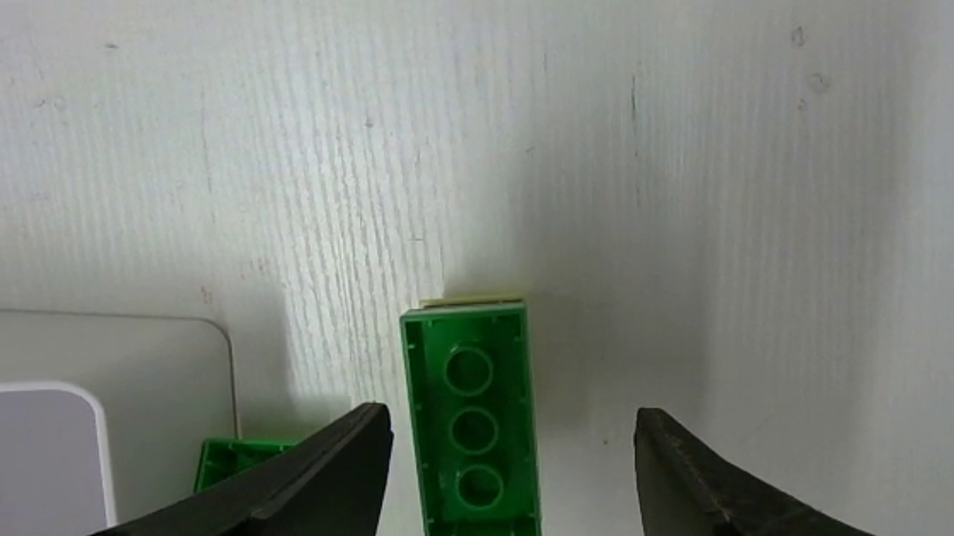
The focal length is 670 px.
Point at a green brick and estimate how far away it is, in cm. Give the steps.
Location: (473, 449)
Endpoints: (412, 427), (533, 416)
Size in the image = √((533 - 412)² + (427 - 416)²) = 121 px
Real size ≈ 3.2 cm
Depth = focal length · real size / size in the image = 670 · 3.2 / 121 = 17.7 cm
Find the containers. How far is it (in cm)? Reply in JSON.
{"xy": [53, 446], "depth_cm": 22.9}
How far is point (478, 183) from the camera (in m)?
0.209
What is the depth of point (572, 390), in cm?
22.6
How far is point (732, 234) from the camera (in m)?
0.213
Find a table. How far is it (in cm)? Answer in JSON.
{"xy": [820, 190], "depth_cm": 20.9}
